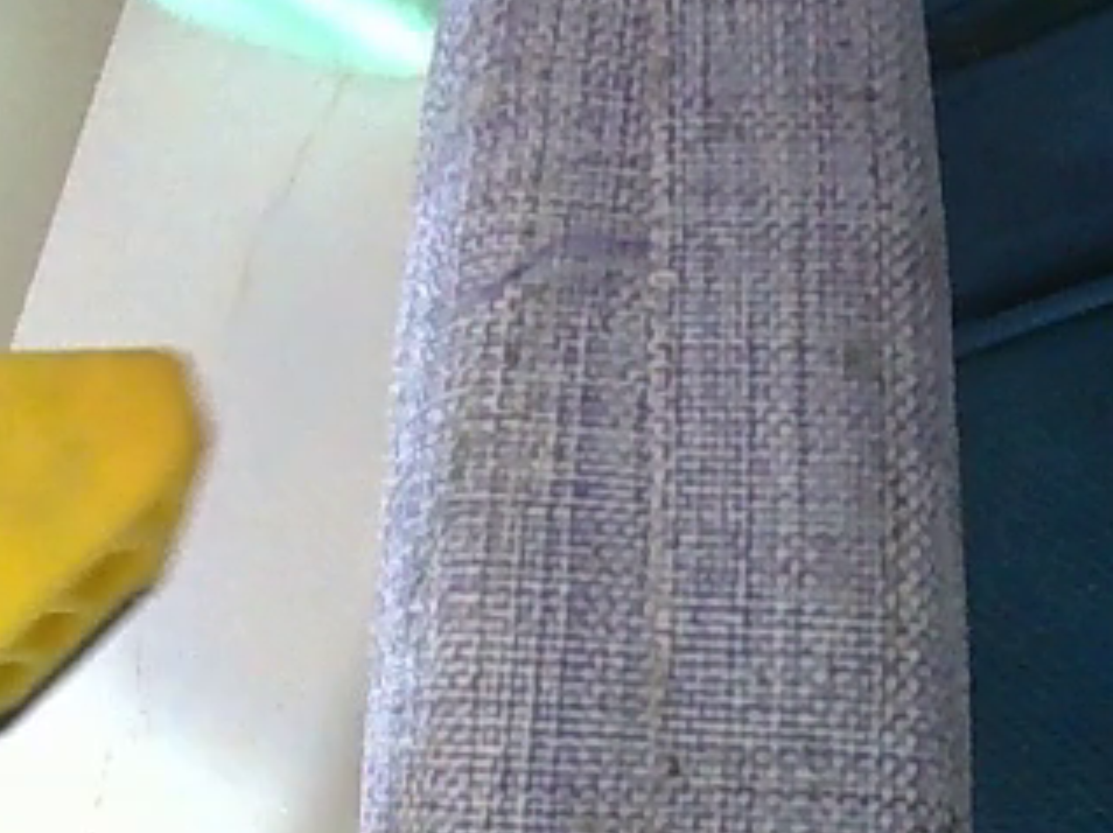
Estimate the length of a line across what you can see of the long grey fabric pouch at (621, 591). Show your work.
Real size ≈ 2.9 cm
Edge pixels: (383, 591), (964, 591)
Apparent size = 964 - 383 = 581 px
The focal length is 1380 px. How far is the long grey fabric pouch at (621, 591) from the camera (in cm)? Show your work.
Distance = focal length * real size / apparent size = 1380 * 2.9 / 581 = 6.9 cm
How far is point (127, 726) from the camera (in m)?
0.473
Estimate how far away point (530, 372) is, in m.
0.069
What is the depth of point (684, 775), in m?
0.065
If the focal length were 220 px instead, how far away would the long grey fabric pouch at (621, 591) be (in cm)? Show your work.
Distance = focal length * real size / apparent size = 220 * 2.9 / 581 = 1.1 cm
